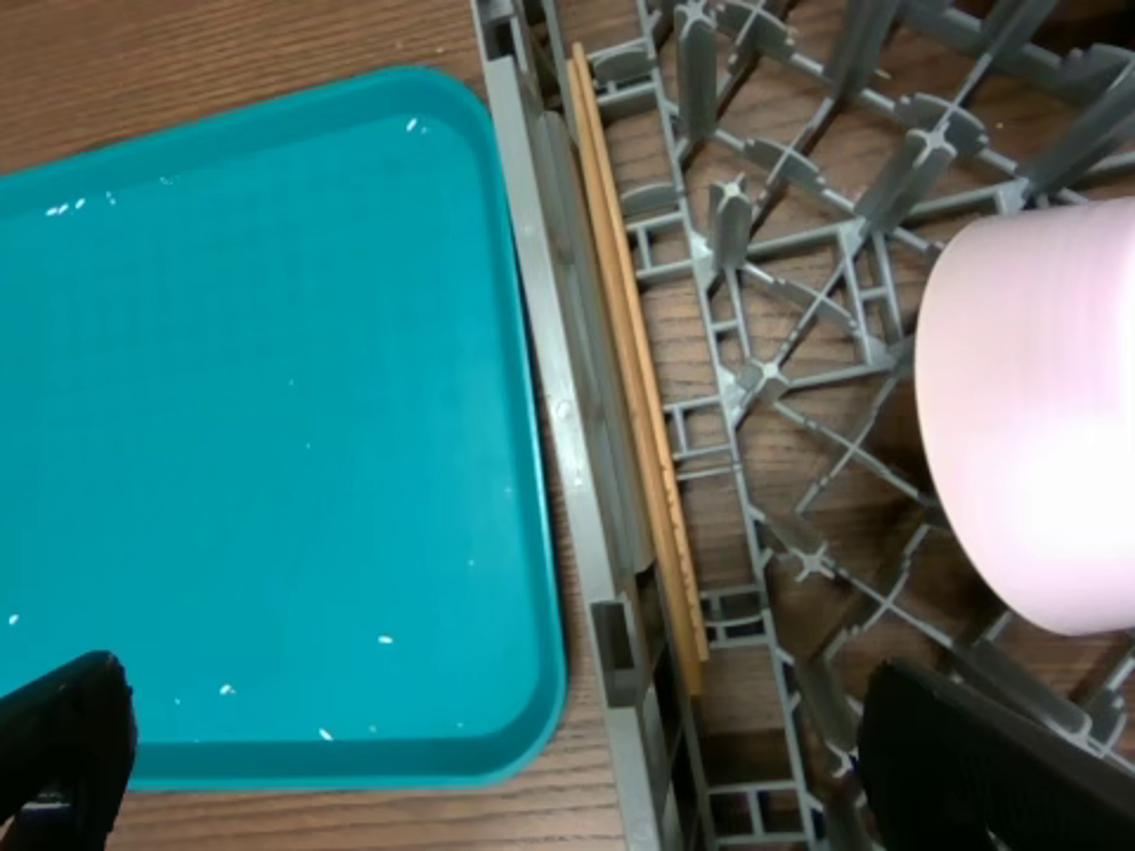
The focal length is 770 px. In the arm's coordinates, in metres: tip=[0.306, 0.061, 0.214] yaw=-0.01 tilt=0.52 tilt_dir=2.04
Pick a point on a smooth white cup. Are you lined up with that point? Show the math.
Smooth white cup: at (1093, 414)
Where the gripper would land: (605, 562)
Offset right in the image: about 0.110 m
Offset up in the image: about 0.040 m
Image right, in the arm's axes = (cos(yaw), sin(yaw)) = (cos(-0.01), sin(-0.01)) = (1.000, -0.010)
Image up, in the arm's axes = (-sin(yaw), cos(yaw)) = (0.010, 1.000)
Move = offset right * image right + offset up * image up = 0.110 * (1.000, -0.010) + 0.040 * (0.010, 1.000) = (0.110, 0.039) m
New position = tip + move = (0.306, 0.061) + (0.110, 0.039) = (0.416, 0.100) m
Distance to move = sqrt(0.110^2 + 0.039^2) = 0.117 m
Lined up (within 0.02 m)? 0.117 >= 0.02, so no
